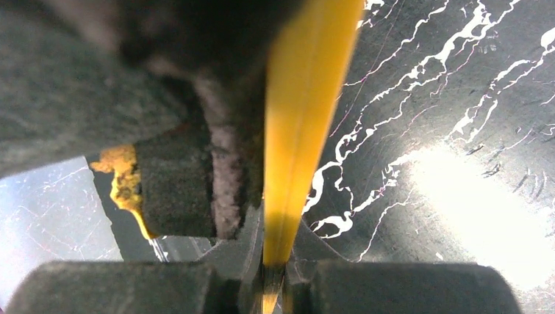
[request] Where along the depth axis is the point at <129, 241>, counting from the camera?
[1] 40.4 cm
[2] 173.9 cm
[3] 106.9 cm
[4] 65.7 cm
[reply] [1] 40.4 cm
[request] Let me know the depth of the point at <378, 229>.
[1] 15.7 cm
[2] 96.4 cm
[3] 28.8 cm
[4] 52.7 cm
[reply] [3] 28.8 cm
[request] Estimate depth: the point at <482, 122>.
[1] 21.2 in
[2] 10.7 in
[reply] [2] 10.7 in
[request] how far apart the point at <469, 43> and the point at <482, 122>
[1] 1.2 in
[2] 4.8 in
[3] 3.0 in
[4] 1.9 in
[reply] [3] 3.0 in
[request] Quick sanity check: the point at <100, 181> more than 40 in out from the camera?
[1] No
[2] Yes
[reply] [1] No
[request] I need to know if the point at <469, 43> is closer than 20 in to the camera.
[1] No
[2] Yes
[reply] [2] Yes
